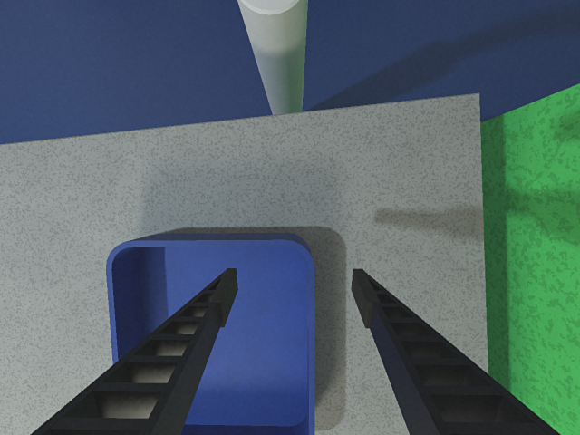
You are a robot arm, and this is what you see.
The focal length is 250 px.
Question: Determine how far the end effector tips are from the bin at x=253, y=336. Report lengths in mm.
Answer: About 221 millimetres.

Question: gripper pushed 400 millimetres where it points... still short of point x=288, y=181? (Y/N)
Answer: N.

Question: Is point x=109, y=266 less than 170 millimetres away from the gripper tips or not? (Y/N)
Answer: N.

